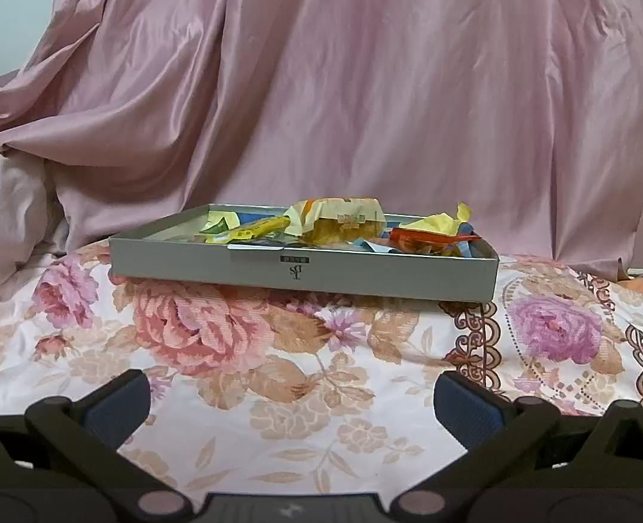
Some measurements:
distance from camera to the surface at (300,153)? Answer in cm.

69.1cm

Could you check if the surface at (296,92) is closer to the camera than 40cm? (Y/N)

N

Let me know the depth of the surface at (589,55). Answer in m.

0.569m

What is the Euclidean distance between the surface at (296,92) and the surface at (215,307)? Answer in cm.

43.1cm

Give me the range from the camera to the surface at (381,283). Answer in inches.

13.8in

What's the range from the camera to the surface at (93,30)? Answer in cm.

55.3cm

